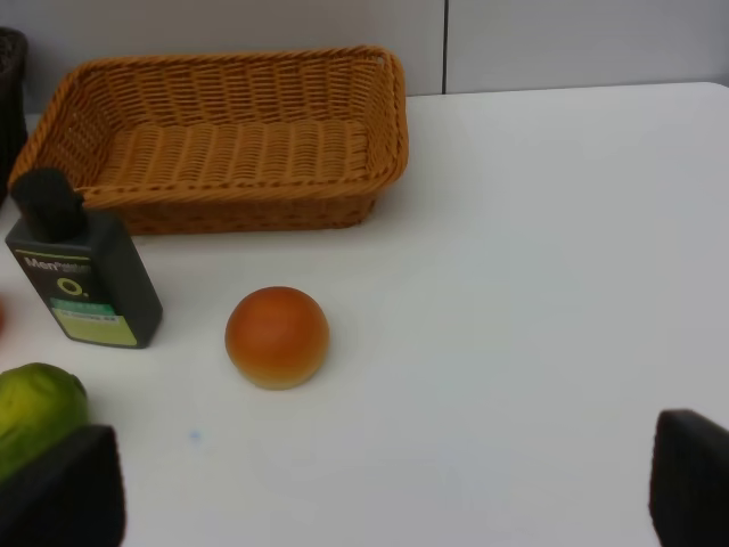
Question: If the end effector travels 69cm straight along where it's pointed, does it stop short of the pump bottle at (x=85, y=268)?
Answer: No.

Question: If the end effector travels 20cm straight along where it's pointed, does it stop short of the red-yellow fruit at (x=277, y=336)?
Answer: Yes.

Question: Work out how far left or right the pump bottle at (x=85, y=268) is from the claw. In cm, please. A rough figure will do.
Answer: 17cm left, approximately.

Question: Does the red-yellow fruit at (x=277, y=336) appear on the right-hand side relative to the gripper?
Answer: No.

